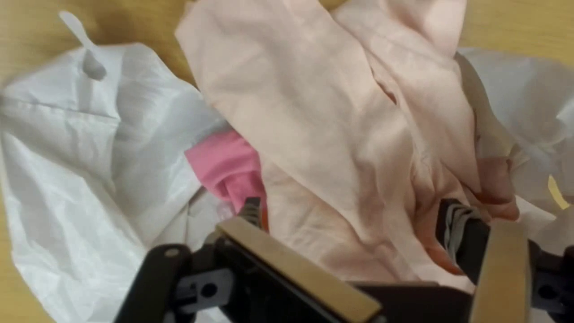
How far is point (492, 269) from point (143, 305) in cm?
9.4

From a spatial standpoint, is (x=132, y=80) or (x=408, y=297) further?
(x=132, y=80)

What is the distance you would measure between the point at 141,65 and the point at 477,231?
201 mm

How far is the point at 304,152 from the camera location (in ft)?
0.637

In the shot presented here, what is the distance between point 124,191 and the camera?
0.220 metres

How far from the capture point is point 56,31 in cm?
21.1

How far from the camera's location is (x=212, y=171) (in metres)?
0.211

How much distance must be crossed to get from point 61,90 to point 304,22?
150 millimetres

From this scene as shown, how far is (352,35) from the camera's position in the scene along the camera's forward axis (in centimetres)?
20.3

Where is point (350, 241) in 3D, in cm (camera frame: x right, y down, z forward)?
(3.6, 4.5, 18.8)

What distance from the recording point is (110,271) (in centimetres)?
20.0

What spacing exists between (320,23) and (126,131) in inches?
5.62

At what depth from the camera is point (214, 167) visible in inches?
8.29

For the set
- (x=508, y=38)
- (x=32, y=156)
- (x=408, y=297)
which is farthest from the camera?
(x=508, y=38)

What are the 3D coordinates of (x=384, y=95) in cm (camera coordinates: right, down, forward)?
(5.8, -4.1, 20.0)

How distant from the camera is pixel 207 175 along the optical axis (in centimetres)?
21.1

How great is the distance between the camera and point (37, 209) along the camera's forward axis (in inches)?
7.75

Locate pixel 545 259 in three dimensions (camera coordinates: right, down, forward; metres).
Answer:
(0.087, 0.033, 0.111)

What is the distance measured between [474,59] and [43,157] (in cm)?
26.9

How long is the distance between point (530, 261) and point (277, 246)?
0.258ft

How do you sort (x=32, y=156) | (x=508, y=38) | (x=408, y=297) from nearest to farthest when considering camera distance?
(x=408, y=297)
(x=32, y=156)
(x=508, y=38)

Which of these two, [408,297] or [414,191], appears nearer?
[408,297]

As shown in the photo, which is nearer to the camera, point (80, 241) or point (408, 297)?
point (408, 297)
